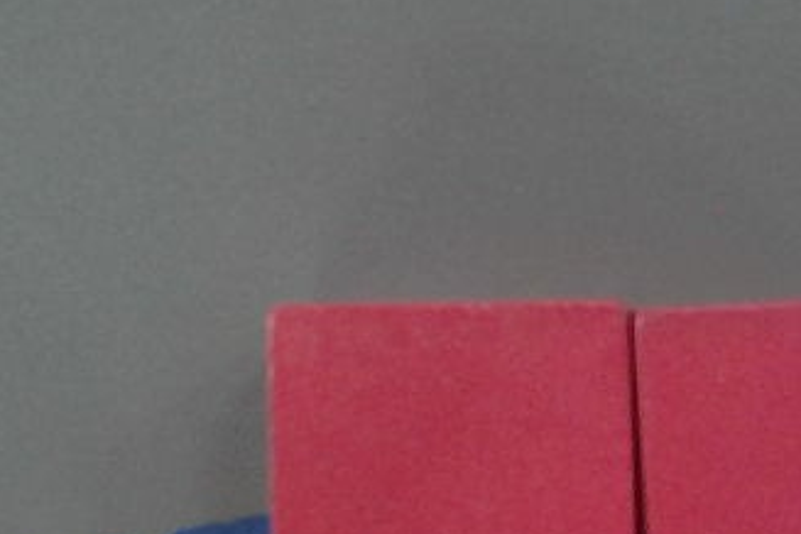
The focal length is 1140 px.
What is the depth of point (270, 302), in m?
0.202
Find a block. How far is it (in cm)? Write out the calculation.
Position in the image: (451, 439)
Endpoints: (273, 494), (633, 489)
Apparent span = sqrt((633 - 273)**2 + (494 - 489)**2) = 360 px
True span ~ 4.8 cm
Distance from the camera = focal length * true span / apparent span = 1140 * 4.8 / 360 = 15.2 cm
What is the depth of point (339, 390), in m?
0.153
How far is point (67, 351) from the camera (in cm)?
20.1
